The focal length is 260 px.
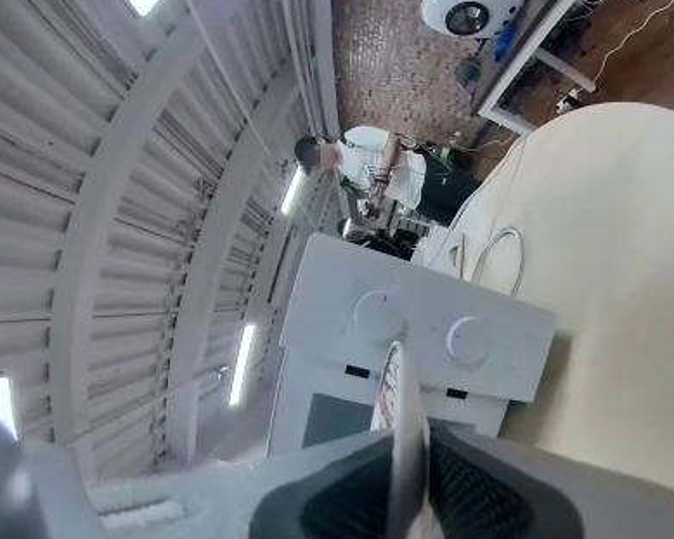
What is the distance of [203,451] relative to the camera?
3.047 meters

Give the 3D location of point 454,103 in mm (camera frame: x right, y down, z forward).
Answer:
(1349, -2194, 2889)

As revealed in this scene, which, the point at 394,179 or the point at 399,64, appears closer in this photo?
the point at 394,179

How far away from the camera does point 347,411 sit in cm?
21.8

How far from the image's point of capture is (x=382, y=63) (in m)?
2.825

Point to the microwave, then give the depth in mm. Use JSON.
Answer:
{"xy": [430, 326], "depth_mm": 190}

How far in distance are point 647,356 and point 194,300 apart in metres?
3.316

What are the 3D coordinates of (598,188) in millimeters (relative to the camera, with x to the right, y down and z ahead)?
(261, -99, 183)

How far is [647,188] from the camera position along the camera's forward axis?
11.8 cm

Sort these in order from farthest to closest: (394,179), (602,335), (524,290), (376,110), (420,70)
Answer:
(376,110), (420,70), (394,179), (524,290), (602,335)

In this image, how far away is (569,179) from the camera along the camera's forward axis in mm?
240

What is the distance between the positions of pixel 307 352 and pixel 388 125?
173.67 inches

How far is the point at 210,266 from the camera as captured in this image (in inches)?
114.34

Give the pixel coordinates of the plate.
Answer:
[394,385]

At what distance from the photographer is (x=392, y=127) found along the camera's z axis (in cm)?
389.9

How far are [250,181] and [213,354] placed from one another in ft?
8.063

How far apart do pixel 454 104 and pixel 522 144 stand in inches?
130.72

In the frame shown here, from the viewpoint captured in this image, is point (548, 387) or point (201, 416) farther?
point (201, 416)

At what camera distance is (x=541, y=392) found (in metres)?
0.185
